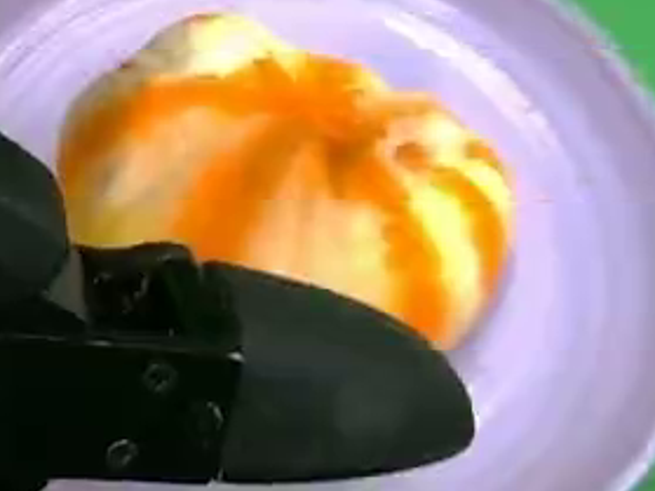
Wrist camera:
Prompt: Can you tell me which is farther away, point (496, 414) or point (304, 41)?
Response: point (304, 41)

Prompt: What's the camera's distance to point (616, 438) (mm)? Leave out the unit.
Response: 208

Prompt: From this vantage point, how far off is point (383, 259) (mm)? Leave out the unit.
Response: 197

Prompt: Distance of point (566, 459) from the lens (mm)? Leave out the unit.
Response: 208

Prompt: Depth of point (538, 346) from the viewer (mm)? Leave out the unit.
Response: 226

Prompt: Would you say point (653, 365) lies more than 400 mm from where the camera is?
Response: No.

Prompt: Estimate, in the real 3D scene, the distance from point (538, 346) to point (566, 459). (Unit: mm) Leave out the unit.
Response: 28

